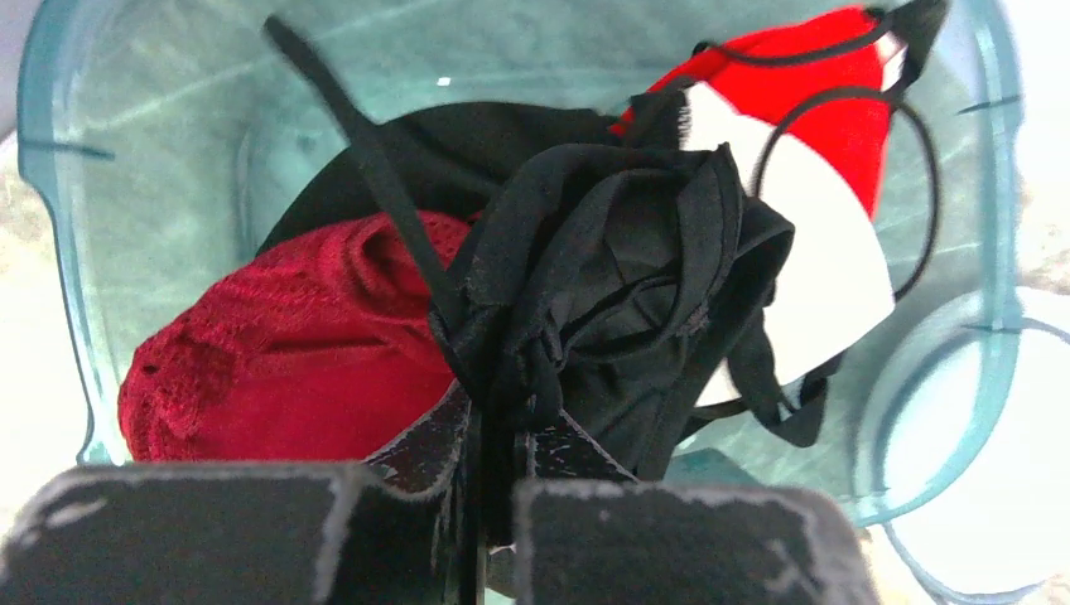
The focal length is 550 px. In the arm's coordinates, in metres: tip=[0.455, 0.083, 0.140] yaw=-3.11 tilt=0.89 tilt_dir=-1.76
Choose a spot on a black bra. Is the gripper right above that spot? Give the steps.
Black bra: pixel (631, 290)
Spot straight below the gripper: (456, 334)
Offset right in the image ≈ 0.027 m
Offset up in the image ≈ 0.021 m
Image right, in the arm's axes = (cos(yaw), sin(yaw)) = (cos(-3.11), sin(-3.11)) = (-1.000, -0.032)
Image up, in the arm's axes = (-sin(yaw), cos(yaw)) = (0.032, -1.000)
Move = offset right × image right + offset up × image up = 0.027 × (-1.000, -0.032) + 0.021 × (0.032, -1.000) = (-0.026, -0.022) m
Goal = tip + move = (0.455, 0.083) + (-0.026, -0.022) = (0.429, 0.061) m
Distance to move = √((-0.026)² + (-0.022)²) = 0.034 m
Lined up (within 0.02 m)? 0.034 ≥ 0.02, so no
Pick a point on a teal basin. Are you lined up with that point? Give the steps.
Teal basin: pixel (76, 252)
Spot straight below the gripper: (456, 334)
Offset right in the image ≈ -0.123 m
Offset up in the image ≈ 0.031 m
Image right, in the arm's axes = (cos(yaw), sin(yaw)) = (cos(-3.11), sin(-3.11)) = (-1.000, -0.032)
Image up, in the arm's axes = (-sin(yaw), cos(yaw)) = (0.032, -1.000)
Move = offset right × image right + offset up × image up = -0.123 × (-1.000, -0.032) + 0.031 × (0.032, -1.000) = (0.124, -0.027) m
Goal = tip + move = (0.455, 0.083) + (0.124, -0.027) = (0.579, 0.056) m
Distance to move = √(0.124² + (-0.027)²) = 0.127 m
Lined up (within 0.02 m)? 0.127 ≥ 0.02, so no
